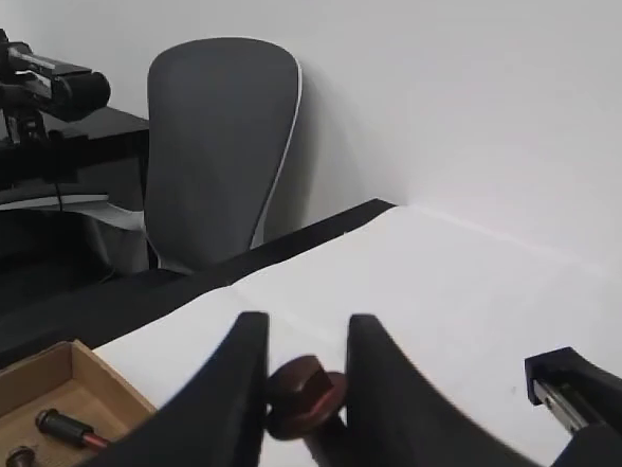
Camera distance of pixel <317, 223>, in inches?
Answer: 33.4 inches.
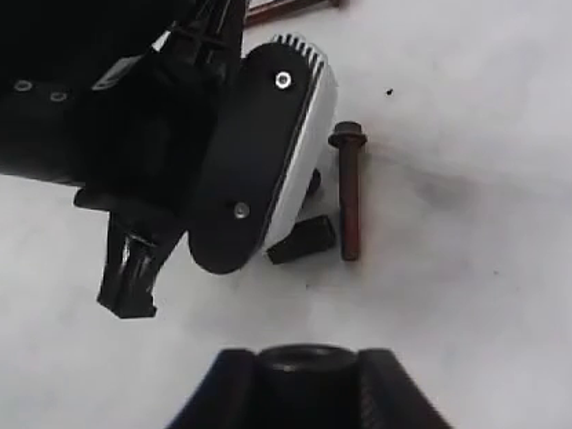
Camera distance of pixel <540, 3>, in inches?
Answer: 14.3 inches.
